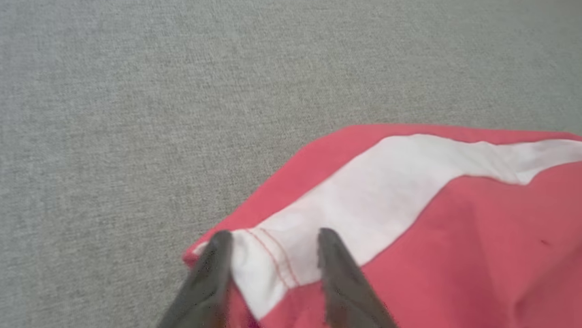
Give the depth of pixel (407, 171) relative to the camera.
(A) 0.043 m (B) 0.133 m (C) 0.076 m
Answer: B
From the camera, how far is pixel (139, 232)?
(A) 0.124 m (B) 0.086 m
Answer: A
Out of pixel (176, 135) and pixel (442, 218), which one is the farther away?
(A) pixel (176, 135) (B) pixel (442, 218)
Answer: A
How much is the distance from pixel (442, 218) to pixel (176, 135)?
(A) 0.114 m (B) 0.205 m
Answer: A
